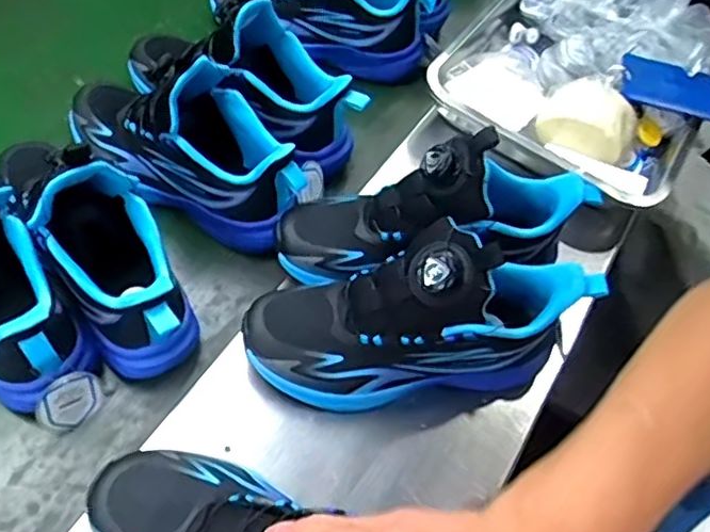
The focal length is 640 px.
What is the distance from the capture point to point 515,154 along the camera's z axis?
0.656 metres

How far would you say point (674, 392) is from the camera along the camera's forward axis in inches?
13.57

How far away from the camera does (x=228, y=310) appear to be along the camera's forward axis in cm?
56.3

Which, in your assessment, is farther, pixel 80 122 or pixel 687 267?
pixel 687 267

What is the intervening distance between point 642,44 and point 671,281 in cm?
46.8

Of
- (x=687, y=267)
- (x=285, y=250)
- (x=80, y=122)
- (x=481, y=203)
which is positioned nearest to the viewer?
(x=481, y=203)

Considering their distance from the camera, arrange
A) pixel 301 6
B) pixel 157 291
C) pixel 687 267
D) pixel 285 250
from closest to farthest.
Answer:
1. pixel 157 291
2. pixel 285 250
3. pixel 301 6
4. pixel 687 267

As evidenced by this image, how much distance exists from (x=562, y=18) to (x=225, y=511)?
667 mm

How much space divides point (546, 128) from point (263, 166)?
12.45 inches

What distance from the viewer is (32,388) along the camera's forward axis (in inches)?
18.05

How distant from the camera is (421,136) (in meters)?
0.709

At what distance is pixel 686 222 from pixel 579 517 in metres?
0.799

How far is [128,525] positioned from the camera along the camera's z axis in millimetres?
384

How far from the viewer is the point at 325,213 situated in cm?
53.8

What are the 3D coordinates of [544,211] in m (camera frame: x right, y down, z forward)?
(0.160, -0.046, 0.549)

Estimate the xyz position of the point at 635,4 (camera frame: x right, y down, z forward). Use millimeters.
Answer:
(336, -313, 775)

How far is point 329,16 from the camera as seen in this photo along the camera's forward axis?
694 millimetres

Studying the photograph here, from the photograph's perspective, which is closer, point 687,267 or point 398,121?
point 398,121

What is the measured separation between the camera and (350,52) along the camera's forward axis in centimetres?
72.7

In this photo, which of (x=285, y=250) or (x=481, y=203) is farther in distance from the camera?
(x=285, y=250)

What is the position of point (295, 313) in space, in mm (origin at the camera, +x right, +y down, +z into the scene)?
(-45, 36, 481)

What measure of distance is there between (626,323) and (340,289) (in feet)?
2.608

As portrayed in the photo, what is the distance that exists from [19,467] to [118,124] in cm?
30.1
